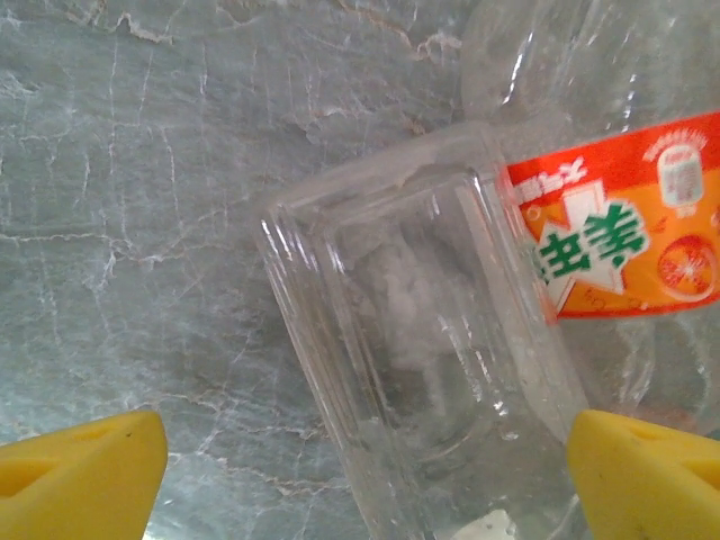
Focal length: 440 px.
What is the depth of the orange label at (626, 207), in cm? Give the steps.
True size: about 4.1 cm
Edge pixels: (610, 138), (653, 314)
Size in pixels = sqrt((653 - 610)^2 + (314 - 138)^2) = 181 px
Distance = focal length * true size / size in pixels = 440 * 4.1 / 181 = 10.0 cm
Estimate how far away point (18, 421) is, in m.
0.132
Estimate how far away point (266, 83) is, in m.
0.137
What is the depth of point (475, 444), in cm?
14.6
